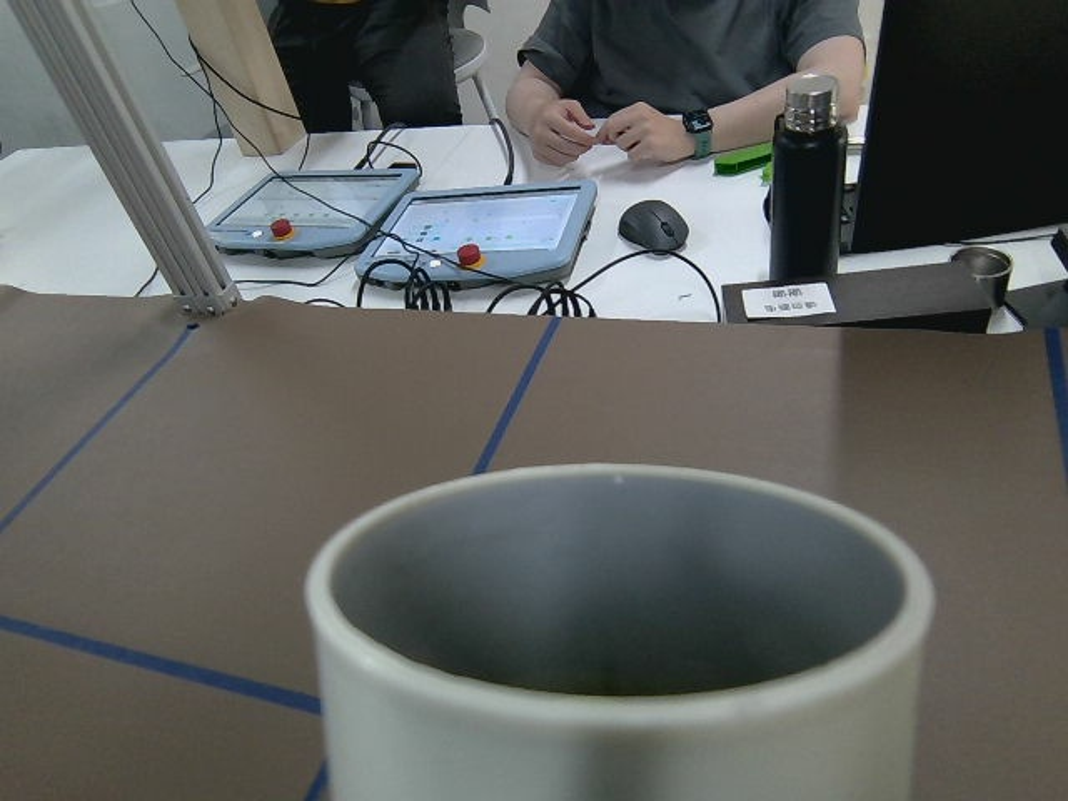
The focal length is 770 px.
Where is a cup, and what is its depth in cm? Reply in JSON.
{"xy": [569, 633], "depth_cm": 15.3}
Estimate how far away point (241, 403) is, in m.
0.720
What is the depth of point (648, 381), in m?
0.636
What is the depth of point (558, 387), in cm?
65.2
